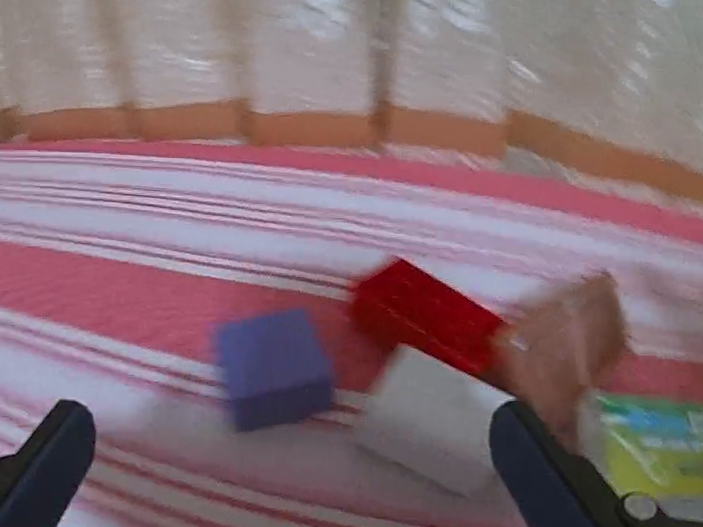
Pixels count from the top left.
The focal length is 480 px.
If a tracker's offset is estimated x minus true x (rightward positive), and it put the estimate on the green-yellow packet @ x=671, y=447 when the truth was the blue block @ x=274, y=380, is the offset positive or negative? positive
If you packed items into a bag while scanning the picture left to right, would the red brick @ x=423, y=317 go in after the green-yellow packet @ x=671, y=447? no
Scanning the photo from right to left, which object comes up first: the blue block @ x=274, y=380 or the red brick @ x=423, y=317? the red brick
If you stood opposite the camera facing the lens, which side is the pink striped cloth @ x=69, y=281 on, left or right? right
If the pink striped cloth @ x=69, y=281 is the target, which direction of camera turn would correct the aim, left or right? left
